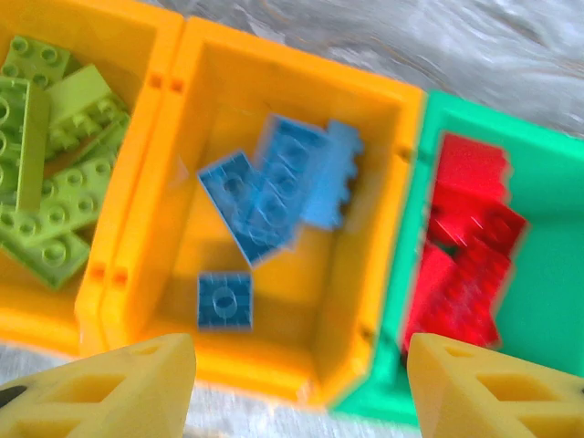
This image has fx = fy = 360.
- how far the orange bin at (126,36) from gripper fingers
No need to be exact.
- 171 millimeters
- Could you estimate how far the lime green plastic brick at (84,102) is from the fingertips of the gripper? No need to be exact.
- 188 millimeters
- how far sideways is the blue brick at (225,298) from the tool tip
No need to be exact.
- 44 millimeters to the left
- the move, not forward, that aims the claw at the small lime-green plastic brick at (23,100)? No need to be exact.
- 139 millimeters to the left, then 49 millimeters up
